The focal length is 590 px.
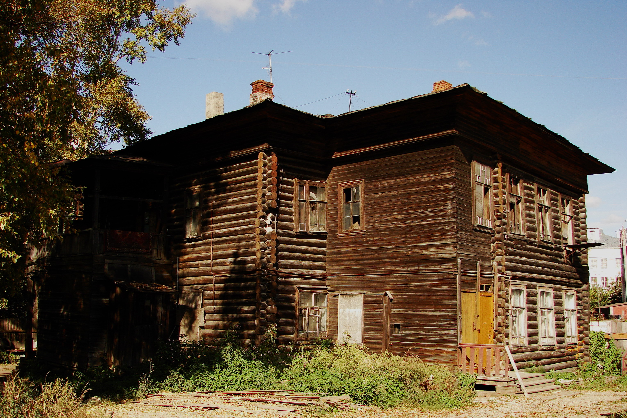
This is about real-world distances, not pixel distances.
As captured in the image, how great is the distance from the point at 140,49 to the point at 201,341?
18762mm

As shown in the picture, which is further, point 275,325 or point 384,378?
point 275,325

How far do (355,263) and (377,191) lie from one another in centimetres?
246

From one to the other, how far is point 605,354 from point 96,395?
18778mm

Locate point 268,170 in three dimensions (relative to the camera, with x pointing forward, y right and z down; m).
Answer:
(18.73, -1.44, -1.22)

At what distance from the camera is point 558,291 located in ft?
72.9

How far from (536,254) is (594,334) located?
5.26 metres

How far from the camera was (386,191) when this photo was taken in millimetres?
18750

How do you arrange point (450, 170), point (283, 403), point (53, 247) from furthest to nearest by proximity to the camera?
point (53, 247) → point (450, 170) → point (283, 403)

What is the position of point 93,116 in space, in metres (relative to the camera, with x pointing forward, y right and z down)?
(30.39, -11.28, -4.73)

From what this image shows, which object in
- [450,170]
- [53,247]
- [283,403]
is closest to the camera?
[283,403]

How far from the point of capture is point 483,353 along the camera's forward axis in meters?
16.8

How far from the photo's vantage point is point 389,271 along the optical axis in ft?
60.1

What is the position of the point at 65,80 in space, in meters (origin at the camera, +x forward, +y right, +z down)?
(14.38, -6.02, -3.12)

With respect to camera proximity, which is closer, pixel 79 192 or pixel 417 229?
pixel 417 229

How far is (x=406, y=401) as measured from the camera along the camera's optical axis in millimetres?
14266

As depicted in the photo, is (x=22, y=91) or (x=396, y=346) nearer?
(x=22, y=91)

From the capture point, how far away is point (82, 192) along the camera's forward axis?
1661 cm

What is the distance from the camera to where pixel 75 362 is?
758 inches

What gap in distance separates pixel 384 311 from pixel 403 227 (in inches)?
104

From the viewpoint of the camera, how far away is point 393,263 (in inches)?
720

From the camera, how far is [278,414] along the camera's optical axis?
12953 millimetres

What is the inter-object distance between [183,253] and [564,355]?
14371 millimetres
